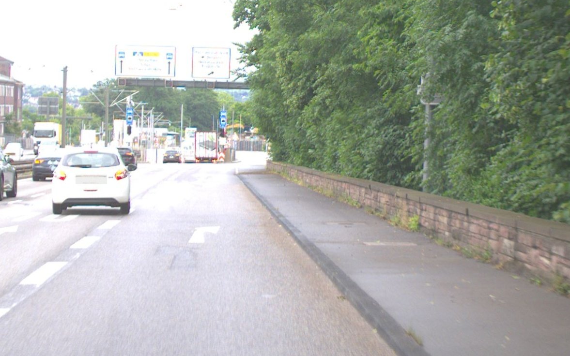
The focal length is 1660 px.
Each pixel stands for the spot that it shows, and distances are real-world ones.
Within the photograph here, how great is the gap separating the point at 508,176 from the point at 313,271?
4.20 m

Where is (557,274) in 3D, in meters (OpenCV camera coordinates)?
(2.76, 0.97, 16.88)

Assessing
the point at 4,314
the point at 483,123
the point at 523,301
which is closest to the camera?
the point at 4,314

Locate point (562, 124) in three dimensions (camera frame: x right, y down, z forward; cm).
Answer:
(314, -61, 1892)

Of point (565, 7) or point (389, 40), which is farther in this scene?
point (389, 40)

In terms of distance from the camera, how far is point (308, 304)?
16.3 metres

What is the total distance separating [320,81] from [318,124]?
12.3 m

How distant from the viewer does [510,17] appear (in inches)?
914

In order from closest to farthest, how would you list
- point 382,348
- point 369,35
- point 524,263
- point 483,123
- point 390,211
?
point 382,348, point 524,263, point 483,123, point 390,211, point 369,35

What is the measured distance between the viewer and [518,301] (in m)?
15.8

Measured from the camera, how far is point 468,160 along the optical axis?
93.7ft

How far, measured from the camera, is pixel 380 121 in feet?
147

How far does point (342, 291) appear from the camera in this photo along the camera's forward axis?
687 inches

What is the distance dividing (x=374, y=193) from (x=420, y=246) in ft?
41.1

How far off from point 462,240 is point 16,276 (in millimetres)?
7084

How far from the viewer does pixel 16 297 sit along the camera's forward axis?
1647cm

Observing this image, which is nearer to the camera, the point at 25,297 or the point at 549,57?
the point at 25,297

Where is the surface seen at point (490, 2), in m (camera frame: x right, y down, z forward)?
(3.26, -2.77, 26.40)

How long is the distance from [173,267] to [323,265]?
2.00 metres

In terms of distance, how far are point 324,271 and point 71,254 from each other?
4178 mm

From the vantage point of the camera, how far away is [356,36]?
1623 inches

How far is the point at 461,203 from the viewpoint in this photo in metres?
25.7

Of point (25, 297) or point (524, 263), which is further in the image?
point (524, 263)
